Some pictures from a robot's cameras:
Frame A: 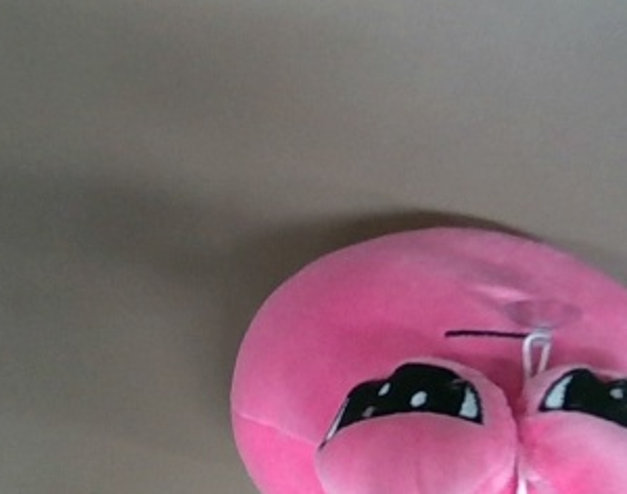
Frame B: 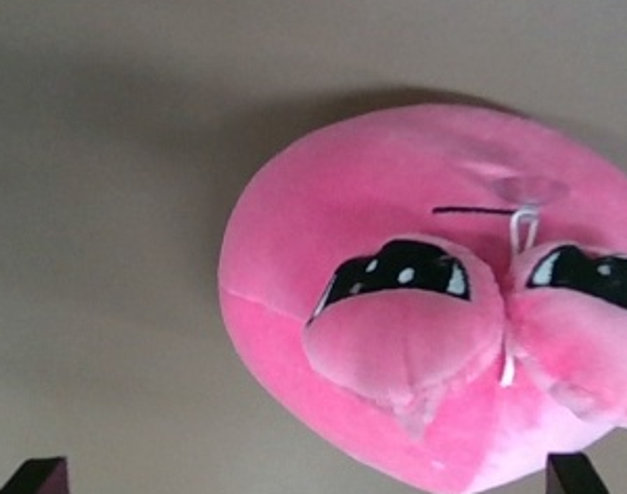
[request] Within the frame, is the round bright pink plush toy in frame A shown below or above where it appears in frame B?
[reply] below
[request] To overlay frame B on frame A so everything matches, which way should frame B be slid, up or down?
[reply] down
